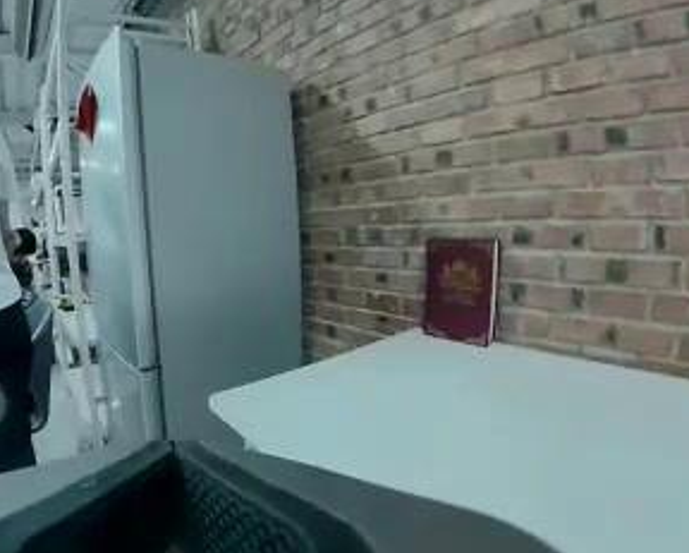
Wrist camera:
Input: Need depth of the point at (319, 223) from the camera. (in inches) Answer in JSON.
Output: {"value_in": 46.1}
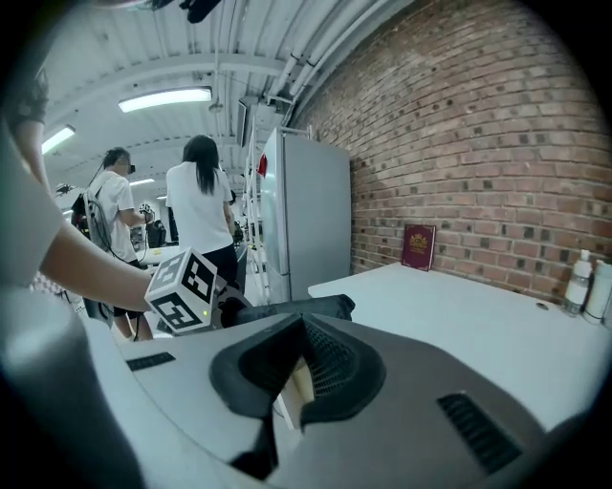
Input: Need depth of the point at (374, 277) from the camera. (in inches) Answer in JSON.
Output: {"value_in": 23.7}
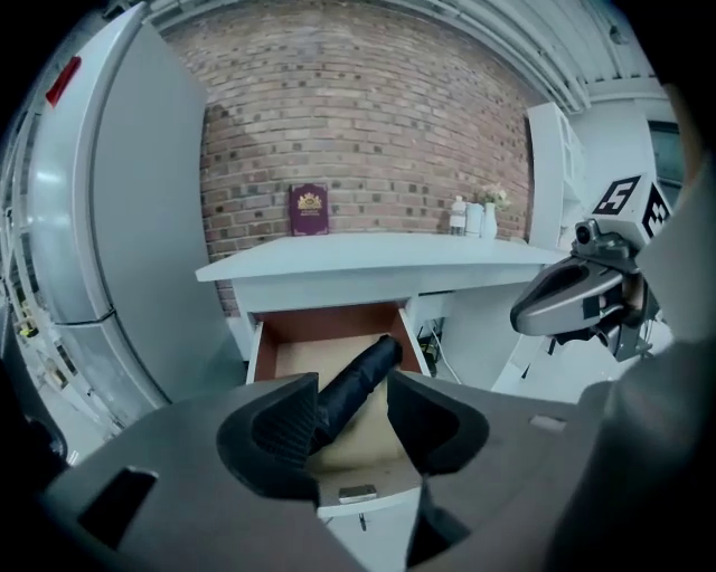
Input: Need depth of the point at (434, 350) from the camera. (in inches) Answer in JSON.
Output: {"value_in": 40.4}
